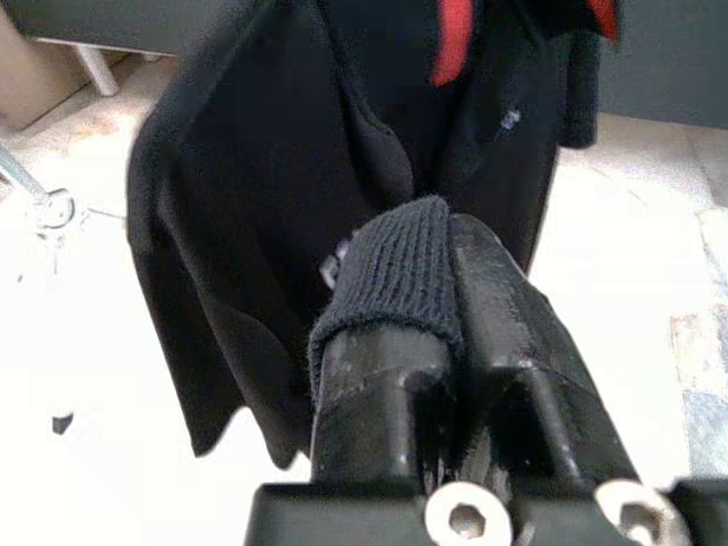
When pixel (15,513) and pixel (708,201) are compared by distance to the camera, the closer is pixel (15,513).
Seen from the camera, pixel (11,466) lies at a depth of 32.0 inches.
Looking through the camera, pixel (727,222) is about 41.4 inches away.
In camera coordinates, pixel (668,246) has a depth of 40.4 inches.
